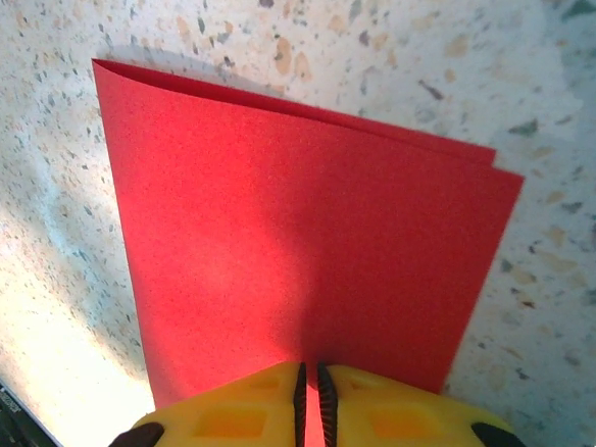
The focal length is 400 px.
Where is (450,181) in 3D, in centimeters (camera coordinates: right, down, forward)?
(2.2, -0.6, 5.6)

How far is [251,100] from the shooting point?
7.3cm

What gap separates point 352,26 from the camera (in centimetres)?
5.7

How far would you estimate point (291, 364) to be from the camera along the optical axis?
3.35 inches

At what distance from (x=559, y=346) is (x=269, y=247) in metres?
0.053

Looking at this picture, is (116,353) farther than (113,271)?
Yes

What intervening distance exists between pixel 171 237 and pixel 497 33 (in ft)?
0.274

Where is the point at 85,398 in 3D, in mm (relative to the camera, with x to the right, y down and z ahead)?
(-126, 104, 237)

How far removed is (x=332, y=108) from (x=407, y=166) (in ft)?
0.051

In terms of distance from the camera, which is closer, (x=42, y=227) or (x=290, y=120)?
(x=290, y=120)

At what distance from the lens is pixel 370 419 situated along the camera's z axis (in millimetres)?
64

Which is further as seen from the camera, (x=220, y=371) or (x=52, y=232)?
(x=52, y=232)

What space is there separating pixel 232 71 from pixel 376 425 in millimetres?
68

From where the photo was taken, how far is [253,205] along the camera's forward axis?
0.081m

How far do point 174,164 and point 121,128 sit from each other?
19 mm

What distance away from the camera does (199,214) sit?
93 millimetres

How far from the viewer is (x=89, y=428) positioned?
0.262m

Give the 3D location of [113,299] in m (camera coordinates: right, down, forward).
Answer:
(-0.069, 0.028, 0.150)

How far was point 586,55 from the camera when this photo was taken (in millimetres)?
43

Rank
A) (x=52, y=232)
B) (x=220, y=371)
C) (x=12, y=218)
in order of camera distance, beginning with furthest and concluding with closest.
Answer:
(x=12, y=218) → (x=52, y=232) → (x=220, y=371)

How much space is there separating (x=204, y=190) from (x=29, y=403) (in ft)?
1.337

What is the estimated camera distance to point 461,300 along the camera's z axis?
0.206ft

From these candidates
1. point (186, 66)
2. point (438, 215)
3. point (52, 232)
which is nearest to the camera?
point (438, 215)
